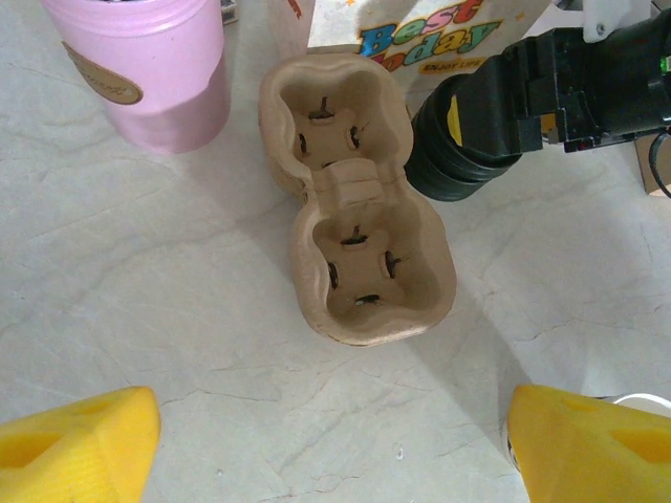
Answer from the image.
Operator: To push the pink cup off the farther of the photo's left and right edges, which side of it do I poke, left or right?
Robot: left
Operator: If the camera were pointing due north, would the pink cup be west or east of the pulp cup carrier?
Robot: west
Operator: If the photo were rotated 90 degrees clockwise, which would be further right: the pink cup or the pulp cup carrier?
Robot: the pink cup
